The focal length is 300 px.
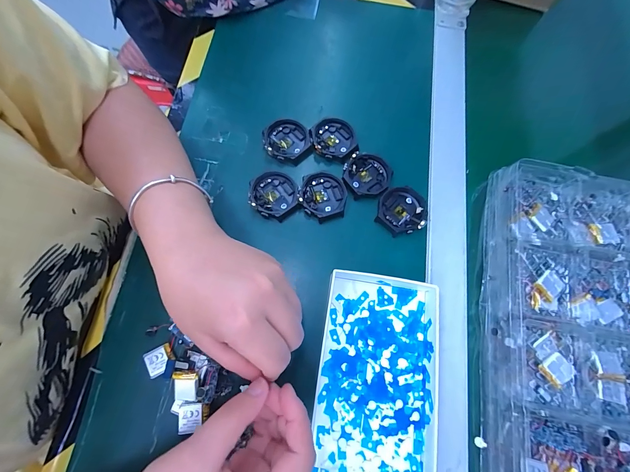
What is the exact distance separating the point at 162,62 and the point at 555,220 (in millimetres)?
715

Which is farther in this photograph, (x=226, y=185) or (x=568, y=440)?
(x=226, y=185)

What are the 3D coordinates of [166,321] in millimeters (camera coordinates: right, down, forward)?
(-136, 78, 273)

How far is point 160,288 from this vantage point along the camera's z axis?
20.4cm

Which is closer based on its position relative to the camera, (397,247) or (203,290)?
(203,290)

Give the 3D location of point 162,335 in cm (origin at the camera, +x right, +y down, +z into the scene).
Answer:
(-13.6, 8.9, 26.7)

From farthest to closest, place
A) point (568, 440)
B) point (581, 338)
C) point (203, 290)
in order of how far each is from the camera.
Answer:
point (581, 338) > point (568, 440) > point (203, 290)

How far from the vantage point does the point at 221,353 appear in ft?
0.657

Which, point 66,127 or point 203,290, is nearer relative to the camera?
point 203,290

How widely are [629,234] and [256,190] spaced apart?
36.8cm

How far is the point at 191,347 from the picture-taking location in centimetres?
26.3

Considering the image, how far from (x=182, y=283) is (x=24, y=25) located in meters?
0.195

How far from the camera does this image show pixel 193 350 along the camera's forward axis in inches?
10.35

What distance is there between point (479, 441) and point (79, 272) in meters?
0.355

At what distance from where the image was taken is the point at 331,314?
0.930 feet

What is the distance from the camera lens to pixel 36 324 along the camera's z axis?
0.696ft

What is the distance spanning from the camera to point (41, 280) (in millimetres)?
206

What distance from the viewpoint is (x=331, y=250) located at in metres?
0.333

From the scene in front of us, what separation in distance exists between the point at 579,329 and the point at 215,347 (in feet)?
0.989

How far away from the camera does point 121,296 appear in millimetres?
280

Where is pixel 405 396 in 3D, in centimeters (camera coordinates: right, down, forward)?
(7.9, 14.0, 26.1)

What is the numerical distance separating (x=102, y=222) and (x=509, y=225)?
0.366 m

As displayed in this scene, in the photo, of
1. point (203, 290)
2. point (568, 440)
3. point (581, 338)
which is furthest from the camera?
point (581, 338)
